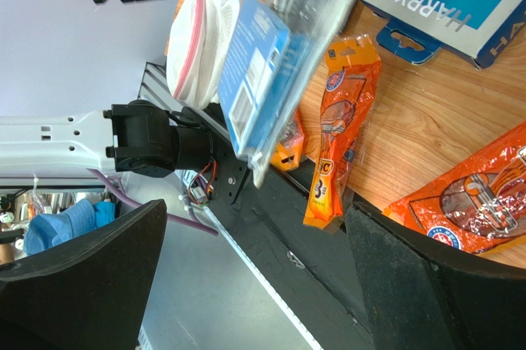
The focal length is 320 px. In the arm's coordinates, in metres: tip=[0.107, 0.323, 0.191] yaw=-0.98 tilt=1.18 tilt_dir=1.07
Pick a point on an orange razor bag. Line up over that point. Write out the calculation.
Orange razor bag: at (496, 194)
Where the gripper would land: (405, 203)
Gap right in the image ≈ 0.062 m
Gap up in the image ≈ 0.006 m
Image right, in the arm's axes = (cos(yaw), sin(yaw)) = (cos(-0.98), sin(-0.98)) = (0.557, -0.830)
Image up, in the arm's axes = (-sin(yaw), cos(yaw)) = (0.830, 0.557)
Move = gap right × image right + gap up × image up = 0.062 × (0.557, -0.830) + 0.006 × (0.830, 0.557) = (0.040, -0.048) m
Target = tip + move = (0.107, 0.323) + (0.040, -0.048) = (0.147, 0.275) m
Length of the move = √(0.040² + (-0.048)²) = 0.062 m
Lined up already (within 0.02 m)? 0.062 ≥ 0.02, so no
